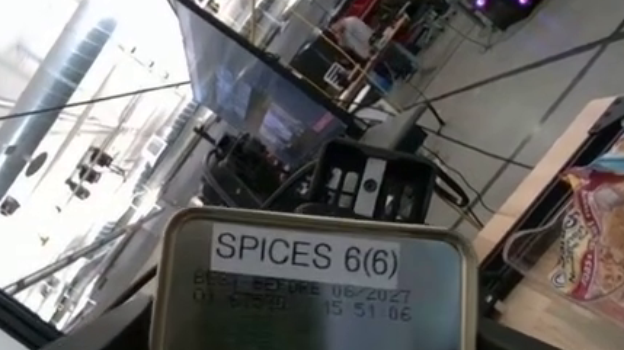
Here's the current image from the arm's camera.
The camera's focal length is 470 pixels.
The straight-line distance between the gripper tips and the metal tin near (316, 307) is 2.7 centimeters.
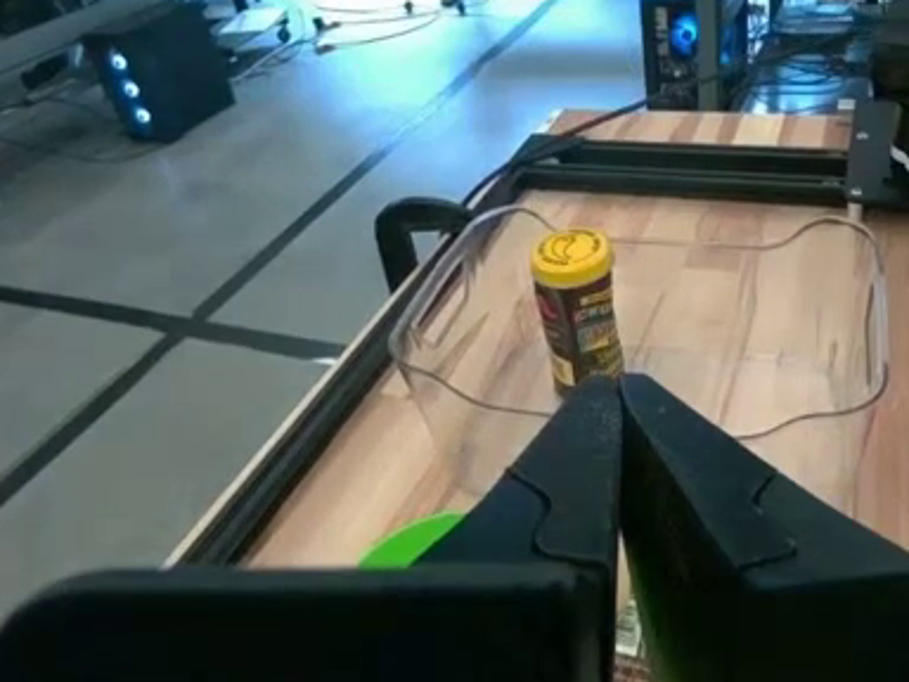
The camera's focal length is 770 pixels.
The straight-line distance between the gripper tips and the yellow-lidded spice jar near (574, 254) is 34.4 centimeters.
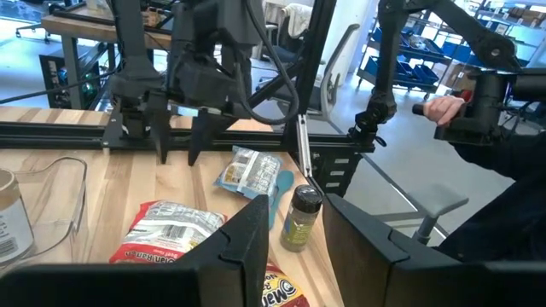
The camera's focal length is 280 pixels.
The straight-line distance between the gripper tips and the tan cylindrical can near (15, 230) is 37.6 centimeters.
